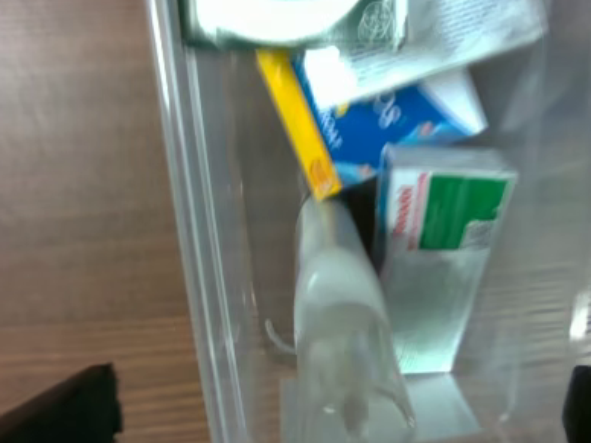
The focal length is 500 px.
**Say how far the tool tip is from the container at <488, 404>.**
I'd put it at 9.2 in.

